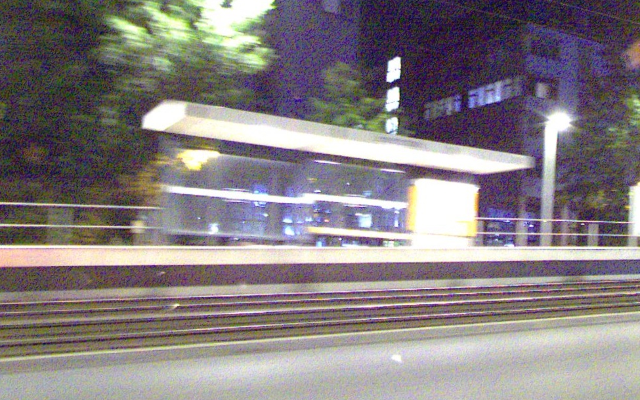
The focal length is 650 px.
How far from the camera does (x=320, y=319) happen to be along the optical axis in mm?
9033

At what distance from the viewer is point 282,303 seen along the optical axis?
1155 centimetres

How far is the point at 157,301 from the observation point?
1155cm

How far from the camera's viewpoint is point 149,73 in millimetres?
24893

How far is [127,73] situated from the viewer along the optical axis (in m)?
23.3

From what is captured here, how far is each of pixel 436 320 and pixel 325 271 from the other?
25.7 ft

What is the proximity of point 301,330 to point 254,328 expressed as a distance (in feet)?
2.10

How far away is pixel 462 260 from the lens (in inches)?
725

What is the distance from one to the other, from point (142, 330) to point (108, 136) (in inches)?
738

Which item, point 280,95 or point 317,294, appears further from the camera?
point 280,95

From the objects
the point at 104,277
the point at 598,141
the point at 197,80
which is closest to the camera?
the point at 104,277

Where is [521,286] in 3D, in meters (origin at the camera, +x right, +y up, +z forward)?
(4.95, -2.03, 15.54)

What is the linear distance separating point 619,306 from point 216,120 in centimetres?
951

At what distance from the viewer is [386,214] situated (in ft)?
217

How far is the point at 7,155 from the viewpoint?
29.8 meters

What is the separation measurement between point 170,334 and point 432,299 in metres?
5.39

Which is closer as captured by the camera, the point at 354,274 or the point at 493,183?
the point at 354,274

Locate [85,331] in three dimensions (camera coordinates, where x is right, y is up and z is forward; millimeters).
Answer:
(-2738, -1482, 7678)

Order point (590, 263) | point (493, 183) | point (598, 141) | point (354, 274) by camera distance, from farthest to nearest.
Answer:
point (493, 183)
point (598, 141)
point (590, 263)
point (354, 274)

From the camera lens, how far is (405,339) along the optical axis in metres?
7.87

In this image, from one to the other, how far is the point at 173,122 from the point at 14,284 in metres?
5.09

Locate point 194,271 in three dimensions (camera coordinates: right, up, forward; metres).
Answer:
(-2.84, -1.58, 14.85)

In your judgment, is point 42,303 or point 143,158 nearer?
point 42,303
